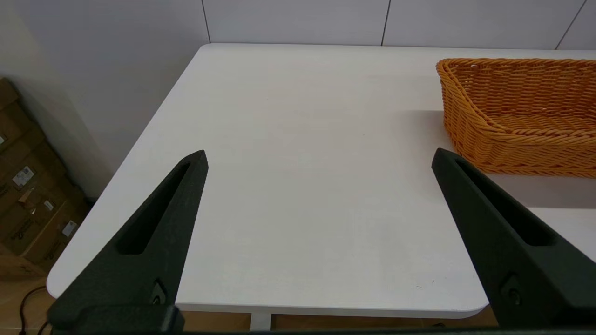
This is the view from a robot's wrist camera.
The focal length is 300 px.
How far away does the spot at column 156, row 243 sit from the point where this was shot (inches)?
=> 3.0
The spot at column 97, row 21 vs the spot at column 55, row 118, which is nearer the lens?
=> spot at column 97, row 21
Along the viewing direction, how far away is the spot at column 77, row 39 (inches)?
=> 26.2
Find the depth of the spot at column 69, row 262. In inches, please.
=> 11.5
